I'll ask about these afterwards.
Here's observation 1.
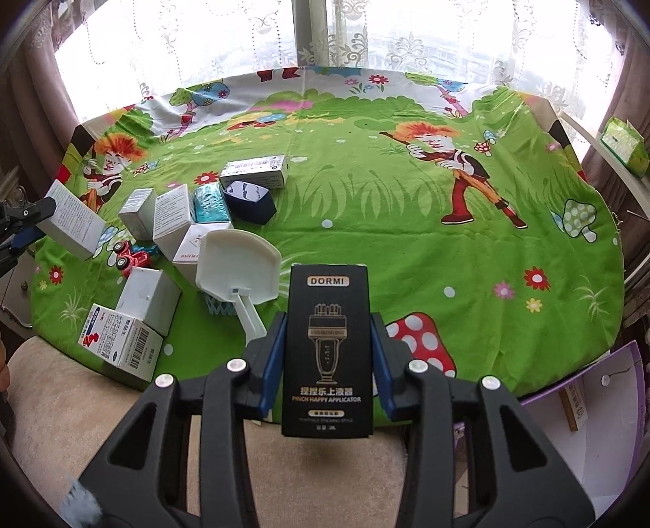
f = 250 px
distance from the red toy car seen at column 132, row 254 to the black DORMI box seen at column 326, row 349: 0.21 m.
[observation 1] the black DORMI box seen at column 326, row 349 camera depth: 0.10 m.
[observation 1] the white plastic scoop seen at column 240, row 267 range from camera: 0.16 m.
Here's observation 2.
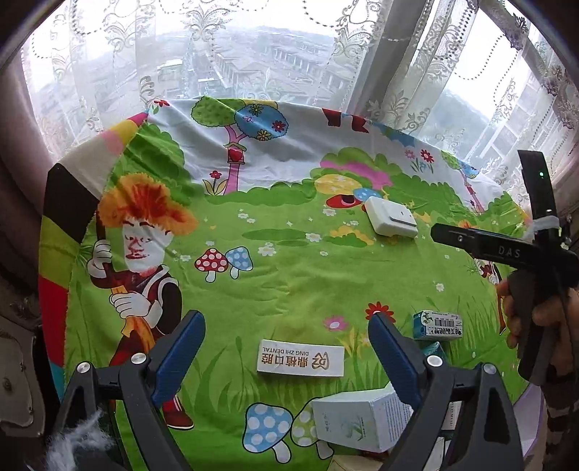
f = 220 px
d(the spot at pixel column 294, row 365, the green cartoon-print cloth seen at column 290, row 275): 0.10 m.
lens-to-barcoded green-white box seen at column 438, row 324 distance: 0.21 m.
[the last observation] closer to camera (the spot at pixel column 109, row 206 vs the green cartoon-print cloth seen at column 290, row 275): The spot at pixel column 109, row 206.
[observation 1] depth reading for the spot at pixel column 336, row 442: 0.12 m.
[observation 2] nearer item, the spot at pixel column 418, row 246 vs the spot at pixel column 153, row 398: The spot at pixel column 153, row 398.
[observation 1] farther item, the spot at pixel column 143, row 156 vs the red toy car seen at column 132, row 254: The spot at pixel column 143, row 156.
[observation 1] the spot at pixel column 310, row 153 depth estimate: 0.31 m.
